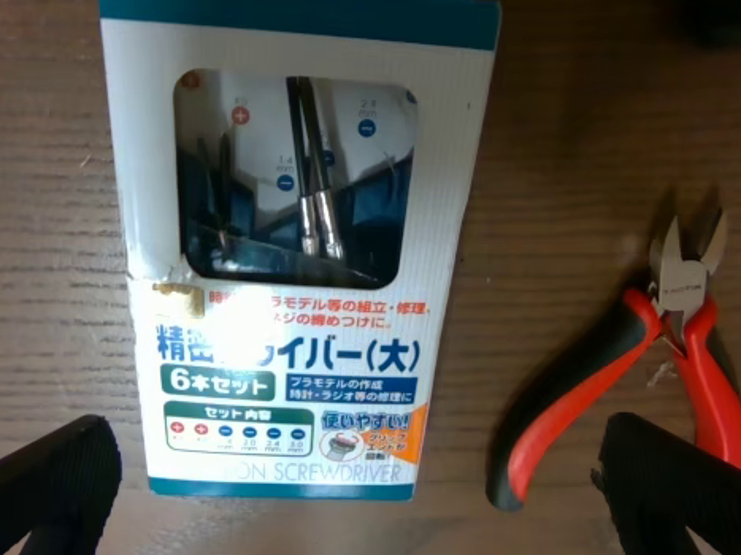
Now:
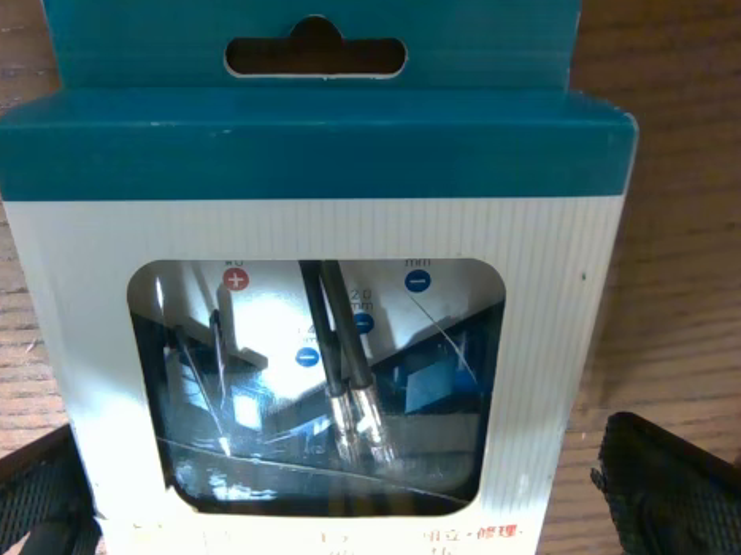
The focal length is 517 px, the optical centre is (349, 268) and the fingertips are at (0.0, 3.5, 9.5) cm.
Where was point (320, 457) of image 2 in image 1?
[289, 242]
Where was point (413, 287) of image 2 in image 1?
[363, 133]
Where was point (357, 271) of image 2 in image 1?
[326, 116]
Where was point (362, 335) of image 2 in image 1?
[327, 166]
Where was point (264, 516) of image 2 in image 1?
[245, 281]
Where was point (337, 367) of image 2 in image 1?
[307, 179]
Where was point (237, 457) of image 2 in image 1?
[231, 235]
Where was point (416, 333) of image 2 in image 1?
[364, 170]
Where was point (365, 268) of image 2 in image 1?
[332, 113]
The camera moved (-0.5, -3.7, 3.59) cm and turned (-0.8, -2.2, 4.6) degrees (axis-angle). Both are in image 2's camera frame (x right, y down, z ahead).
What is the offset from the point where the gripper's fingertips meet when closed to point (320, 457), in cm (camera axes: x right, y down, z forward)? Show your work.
Same point in image 1: (289, 242)
Lens distortion: small
Corrected for the turn = (289, 242) rotated by (0.8, 2.2, -4.6) degrees = (307, 239)
Shift in y = 239 - 457 = -218 px
Pixels from centre = 239 - 268 = -29 px
Depth = (focal length * move down - pixels from centre * move ahead) / shift = (517 * (-3.7) - (-29) * 3.59) / (-218) = (-1912.9 - (-104.11)) / (-218) = -1808.79 / (-218) = 8.3 cm
Right of the camera = (x - centre x) * depth / focal length = (320 - 349) * 8.3 / 517 = -0.5 cm
Down from the camera = (y - centre y) * depth / focal length = (457 - 268) * 8.3 / 517 = 3.0 cm
From the fingertips = (right, down, depth) - fingertips = (-0.5, 3.0, 8.3) - (0.0, 3.5, 9.5) = (-0.5, -0.5, -1.2) cm
Between the fingers? yes
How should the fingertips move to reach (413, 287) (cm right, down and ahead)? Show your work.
Same point in image 1: (363, 133)
Lens distortion: small
Corrected for the turn = (363, 133) rotated by (0.8, 2.2, -4.6) degrees = (372, 124)
Shift in y = 124 - 287 = -163 px
Pixels from centre = 124 - 268 = -144 px
Depth = (focal length * move down - pixels from centre * move ahead) / shift = (517 * (-3.7) - (-144) * 3.59) / (-163) = (-1912.9 - (-516.96)) / (-163) = -1395.94 / (-163) = 8.6 cm
Right of the camera = (x - centre x) * depth / focal length = (413 - 349) * 8.6 / 517 = 1.1 cm
Down from the camera = (y - centre y) * depth / focal length = (287 - 268) * 8.6 / 517 = 0.3 cm
From the fingertips = (right, down, depth) - fingertips = (1.1, 0.3, 8.6) - (0.0, 3.5, 9.5) = (1.1, -3.2, -0.9) cm
Between the fingers? no
